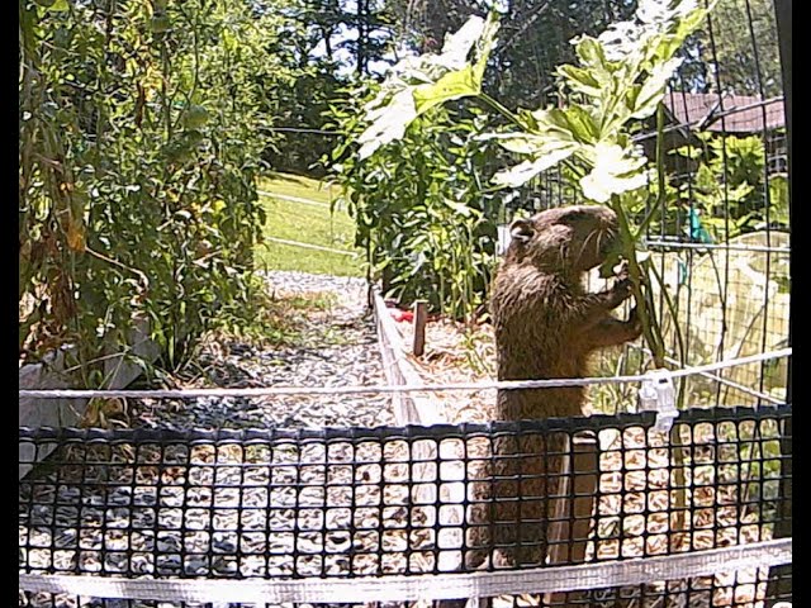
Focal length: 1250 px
**Question:** open gripper how much for the plastic fence clip located at 659,398? Answer in centimetres. Round it.
**Answer:** 3 centimetres.

**Question:** The plastic fence clip located at 659,398, length end to end? Answer in centimetres. Round it.
**Answer:** 6 centimetres.

**Question:** How far off is the plastic fence clip located at 659,398 from whoever took this picture? Answer in centimetres. Round it.
**Answer:** 119 centimetres.

